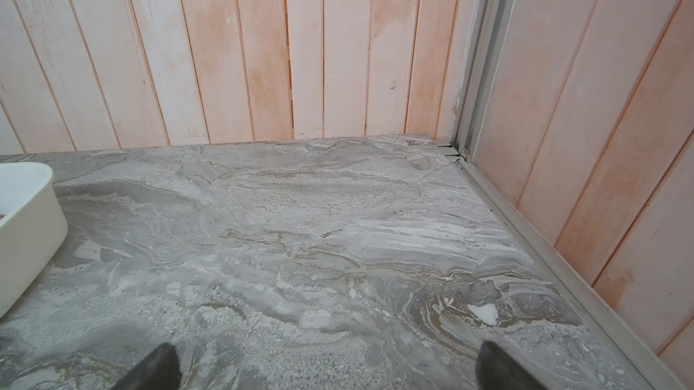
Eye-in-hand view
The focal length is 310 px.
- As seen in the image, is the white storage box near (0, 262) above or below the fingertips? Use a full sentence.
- The white storage box near (0, 262) appears above the fingertips in the image.
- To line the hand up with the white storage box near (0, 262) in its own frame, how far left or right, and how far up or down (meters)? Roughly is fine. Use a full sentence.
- The alignment correction needed for the white storage box near (0, 262) in the tool frame is 0.25 m to the left and 0.06 m down.
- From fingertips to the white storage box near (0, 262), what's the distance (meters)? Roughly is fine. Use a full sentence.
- The white storage box near (0, 262) sits 0.28 m from the gripper's fingertips.
